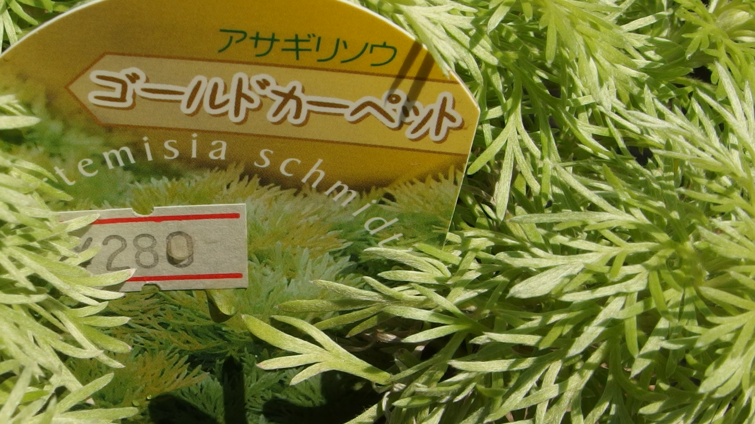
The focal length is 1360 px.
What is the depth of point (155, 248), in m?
0.150
